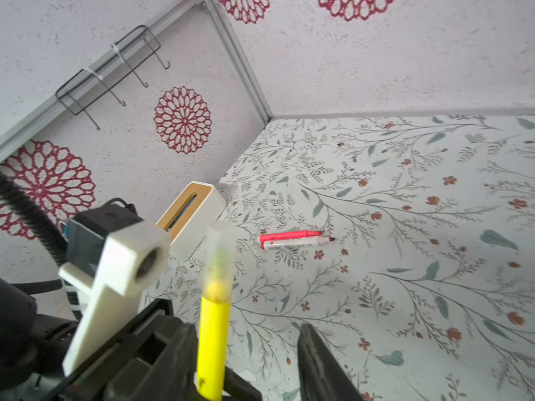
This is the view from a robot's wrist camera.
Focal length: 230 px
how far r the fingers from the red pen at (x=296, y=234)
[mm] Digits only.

326

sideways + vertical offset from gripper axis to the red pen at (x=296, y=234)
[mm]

right 91, down 141

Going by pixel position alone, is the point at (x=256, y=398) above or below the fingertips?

below

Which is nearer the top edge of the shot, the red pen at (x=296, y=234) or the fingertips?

the red pen at (x=296, y=234)

